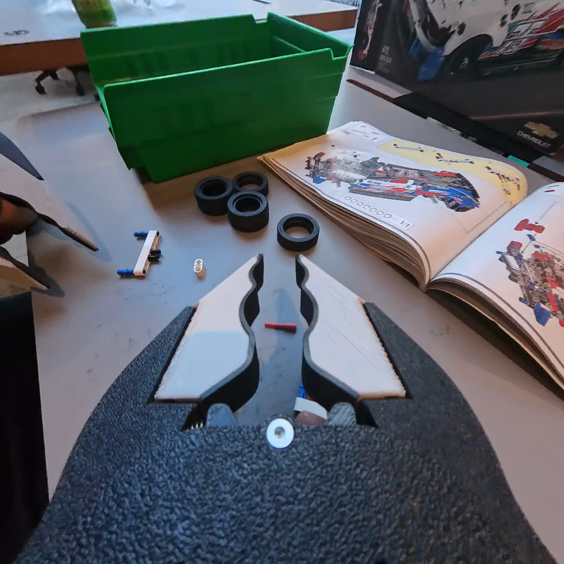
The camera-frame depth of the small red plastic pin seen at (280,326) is 19.0 cm.
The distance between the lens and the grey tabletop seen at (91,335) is 18.8 cm.
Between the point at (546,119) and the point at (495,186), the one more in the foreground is the point at (495,186).
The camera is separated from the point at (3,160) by 18.2 cm.
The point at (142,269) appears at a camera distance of 21.5 cm.
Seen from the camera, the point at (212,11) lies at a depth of 54.1 cm.
